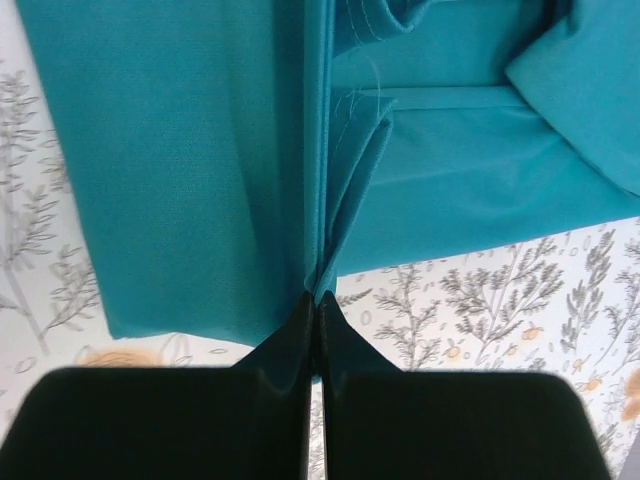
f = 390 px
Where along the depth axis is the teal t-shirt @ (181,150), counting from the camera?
16.1 centimeters.
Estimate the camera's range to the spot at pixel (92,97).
15.0 centimeters.
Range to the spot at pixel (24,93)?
15.0 centimeters.
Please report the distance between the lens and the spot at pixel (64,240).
17.6 centimeters.
